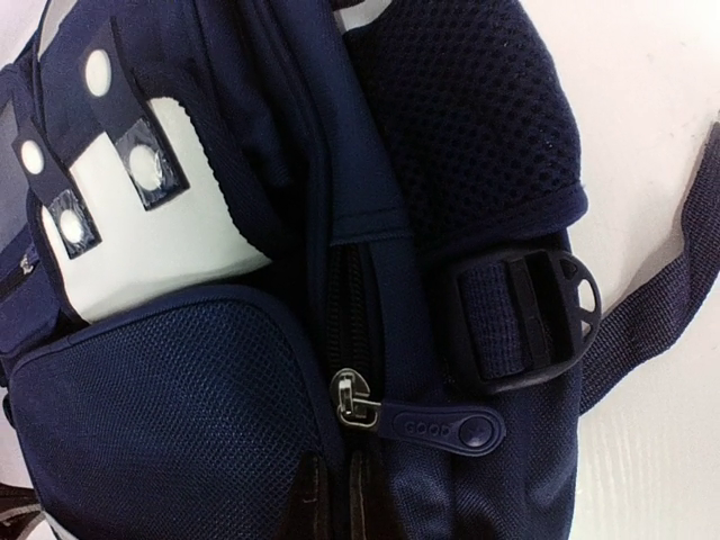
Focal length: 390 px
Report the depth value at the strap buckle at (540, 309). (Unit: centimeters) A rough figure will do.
Roughly 9 cm.
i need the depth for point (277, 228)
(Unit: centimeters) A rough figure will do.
It's about 12 cm away.
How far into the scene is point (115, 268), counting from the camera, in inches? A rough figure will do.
Its depth is about 5 in.
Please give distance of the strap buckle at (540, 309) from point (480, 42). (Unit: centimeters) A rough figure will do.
About 7 cm.
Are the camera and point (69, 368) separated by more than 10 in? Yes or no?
No
